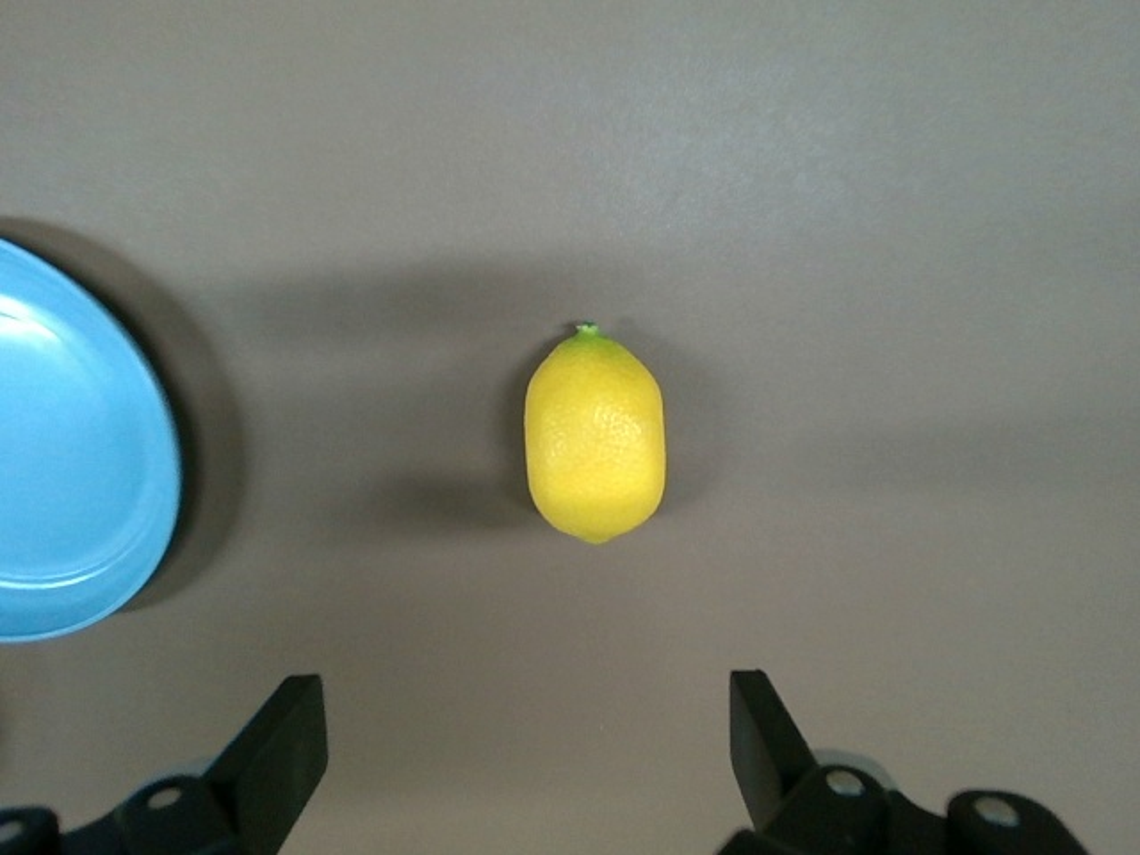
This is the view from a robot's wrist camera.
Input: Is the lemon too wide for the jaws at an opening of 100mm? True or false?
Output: false
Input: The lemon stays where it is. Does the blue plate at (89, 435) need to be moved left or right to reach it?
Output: right
